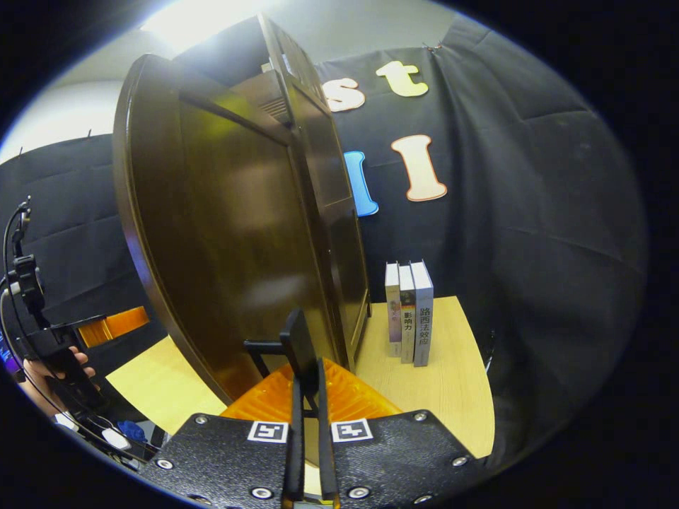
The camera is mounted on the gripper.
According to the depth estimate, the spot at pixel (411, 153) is 7.5 in from the camera.
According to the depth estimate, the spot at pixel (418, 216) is 8.0 in from the camera.
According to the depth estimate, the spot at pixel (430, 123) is 6.9 in from the camera.
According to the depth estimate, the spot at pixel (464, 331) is 4.6 in from the camera.
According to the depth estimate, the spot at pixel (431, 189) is 7.6 in from the camera.
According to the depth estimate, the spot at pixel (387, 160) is 7.8 in from the camera.
